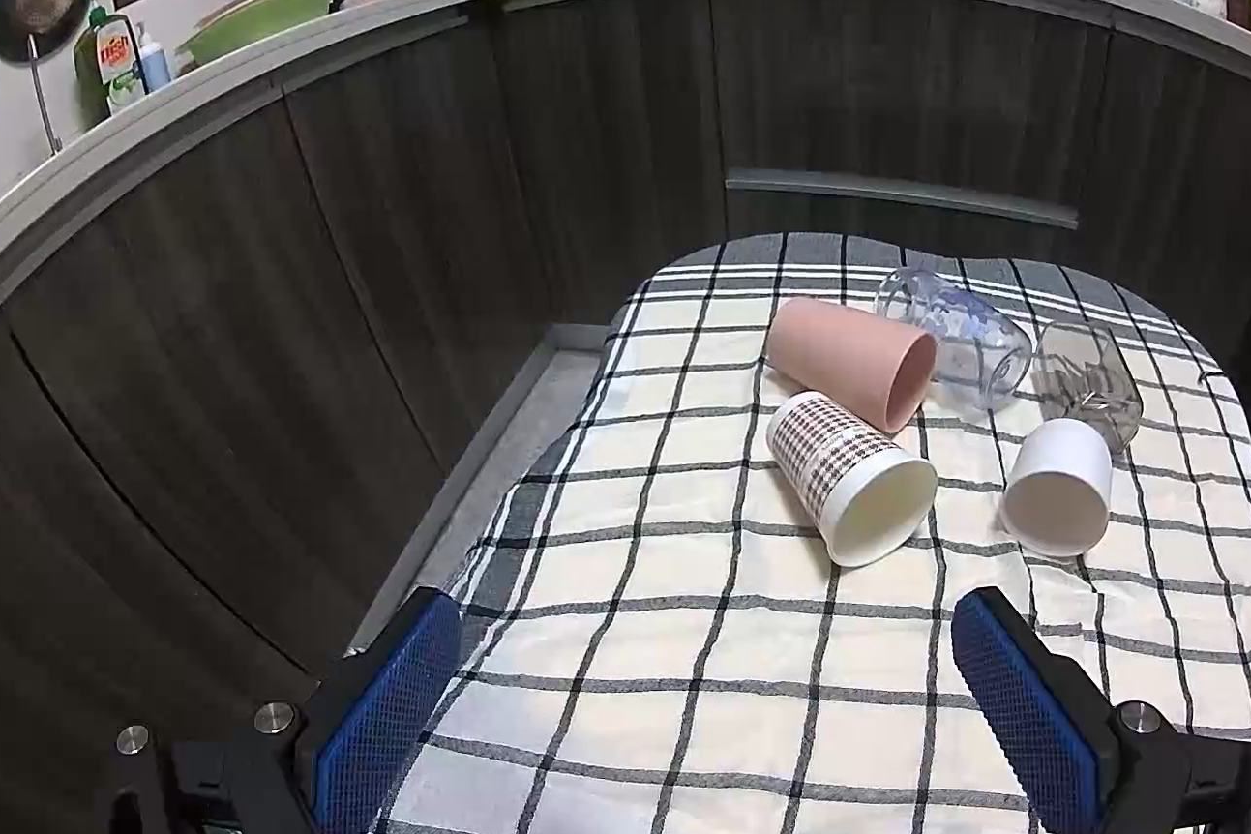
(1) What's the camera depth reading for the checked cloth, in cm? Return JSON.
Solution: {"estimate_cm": 24.4}
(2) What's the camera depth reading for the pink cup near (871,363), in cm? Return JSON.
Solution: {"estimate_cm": 36.3}
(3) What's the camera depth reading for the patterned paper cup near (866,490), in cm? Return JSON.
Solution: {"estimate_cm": 28.8}
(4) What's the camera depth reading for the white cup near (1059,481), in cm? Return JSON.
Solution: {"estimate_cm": 28.3}
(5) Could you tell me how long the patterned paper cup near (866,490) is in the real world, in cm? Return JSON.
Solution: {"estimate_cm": 10.5}
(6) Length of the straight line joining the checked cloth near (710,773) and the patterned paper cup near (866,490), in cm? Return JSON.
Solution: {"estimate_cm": 15.8}
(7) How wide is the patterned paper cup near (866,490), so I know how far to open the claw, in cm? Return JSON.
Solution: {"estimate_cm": 5.9}
